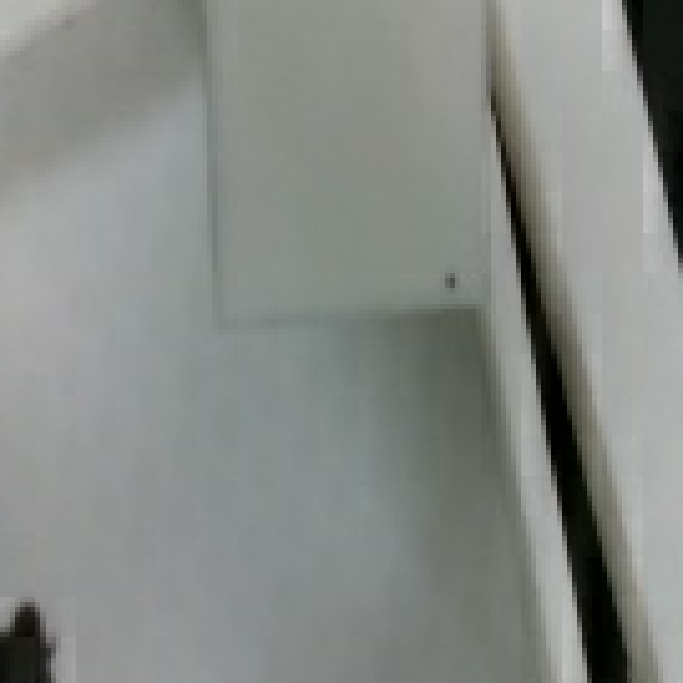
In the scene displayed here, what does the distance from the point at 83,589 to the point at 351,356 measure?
0.231 feet

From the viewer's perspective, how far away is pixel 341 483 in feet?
0.61

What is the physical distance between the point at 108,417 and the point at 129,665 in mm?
35

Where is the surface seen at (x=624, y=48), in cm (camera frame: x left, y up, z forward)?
(-5.2, 3.0, 14.7)

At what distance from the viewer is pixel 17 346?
18.1 centimetres

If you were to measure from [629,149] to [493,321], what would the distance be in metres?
0.03

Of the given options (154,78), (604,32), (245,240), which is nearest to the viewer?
(245,240)

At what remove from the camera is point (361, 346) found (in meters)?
0.18

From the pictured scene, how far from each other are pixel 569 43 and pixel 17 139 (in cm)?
11.7

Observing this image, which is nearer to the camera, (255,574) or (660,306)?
(660,306)

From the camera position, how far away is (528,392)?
157 mm

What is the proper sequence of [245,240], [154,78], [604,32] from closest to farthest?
[245,240] < [604,32] < [154,78]

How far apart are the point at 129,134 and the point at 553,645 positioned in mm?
108

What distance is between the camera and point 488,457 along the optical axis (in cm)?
18.7

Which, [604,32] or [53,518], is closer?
[604,32]

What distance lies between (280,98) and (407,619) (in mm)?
119

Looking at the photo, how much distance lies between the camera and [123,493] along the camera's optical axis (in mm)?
186

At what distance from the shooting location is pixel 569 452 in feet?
0.60

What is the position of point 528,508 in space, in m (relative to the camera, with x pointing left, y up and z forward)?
(-0.037, -0.018, 0.159)

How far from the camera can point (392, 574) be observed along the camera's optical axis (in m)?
0.19

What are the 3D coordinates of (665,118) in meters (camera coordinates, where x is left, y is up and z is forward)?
(-0.072, 0.028, 0.178)

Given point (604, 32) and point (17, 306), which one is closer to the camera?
point (604, 32)

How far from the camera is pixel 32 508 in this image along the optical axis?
186 millimetres
